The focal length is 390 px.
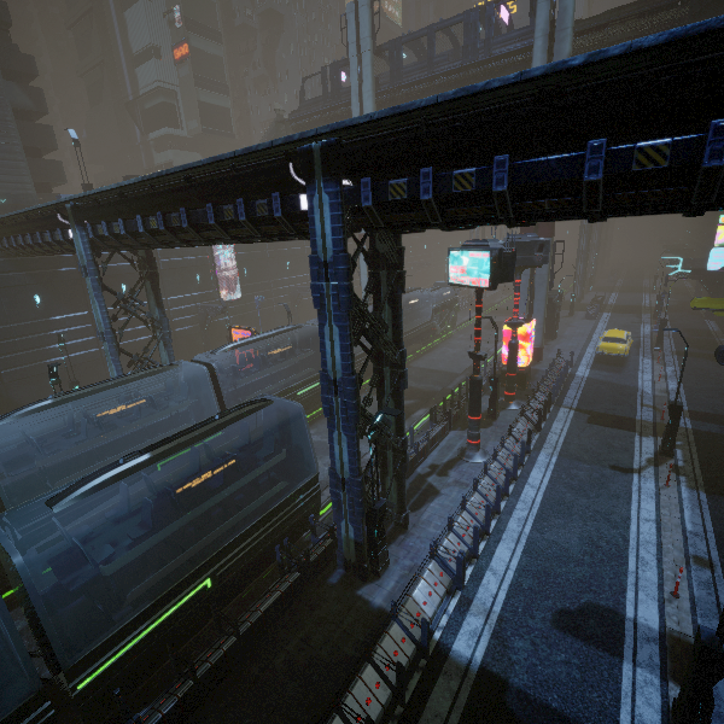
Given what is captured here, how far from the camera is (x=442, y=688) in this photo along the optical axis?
29.7ft

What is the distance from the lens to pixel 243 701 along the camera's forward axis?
8.90 m

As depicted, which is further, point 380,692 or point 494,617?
point 494,617

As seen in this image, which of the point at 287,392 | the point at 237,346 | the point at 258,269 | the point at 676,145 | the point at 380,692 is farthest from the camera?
the point at 258,269

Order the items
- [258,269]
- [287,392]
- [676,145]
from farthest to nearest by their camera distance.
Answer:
1. [258,269]
2. [287,392]
3. [676,145]

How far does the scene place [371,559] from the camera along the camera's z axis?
12.0 meters

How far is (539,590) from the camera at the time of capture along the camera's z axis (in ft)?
37.2

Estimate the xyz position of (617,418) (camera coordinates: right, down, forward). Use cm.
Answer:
(1355, 298, 2092)

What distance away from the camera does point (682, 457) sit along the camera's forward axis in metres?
17.2

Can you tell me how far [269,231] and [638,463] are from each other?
17.7 m

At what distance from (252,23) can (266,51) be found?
3.83 metres

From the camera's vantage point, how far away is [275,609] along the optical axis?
10.7m

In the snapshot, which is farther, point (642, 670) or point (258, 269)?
point (258, 269)

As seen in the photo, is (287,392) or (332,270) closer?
(332,270)

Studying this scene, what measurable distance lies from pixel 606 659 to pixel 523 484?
6.87 metres

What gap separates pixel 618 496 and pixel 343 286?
45.1 feet

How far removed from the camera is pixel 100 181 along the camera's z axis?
62475 millimetres

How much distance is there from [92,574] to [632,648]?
42.6 ft

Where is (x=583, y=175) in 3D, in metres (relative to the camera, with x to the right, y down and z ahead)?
(3.29, -2.78, 5.83)

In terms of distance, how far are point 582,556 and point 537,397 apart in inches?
438

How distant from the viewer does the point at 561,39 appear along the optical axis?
23.5m

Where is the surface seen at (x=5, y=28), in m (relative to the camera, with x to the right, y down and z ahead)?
(-30.85, -28.84, 32.48)

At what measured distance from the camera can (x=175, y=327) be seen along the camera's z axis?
3372cm
